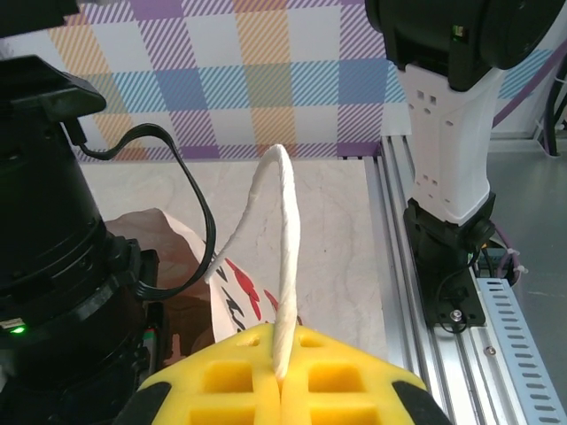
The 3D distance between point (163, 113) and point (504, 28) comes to sixty-seven centimetres.
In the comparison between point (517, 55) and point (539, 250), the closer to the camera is point (517, 55).
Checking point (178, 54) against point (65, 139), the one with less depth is point (65, 139).
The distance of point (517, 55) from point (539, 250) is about forty-one centimetres.
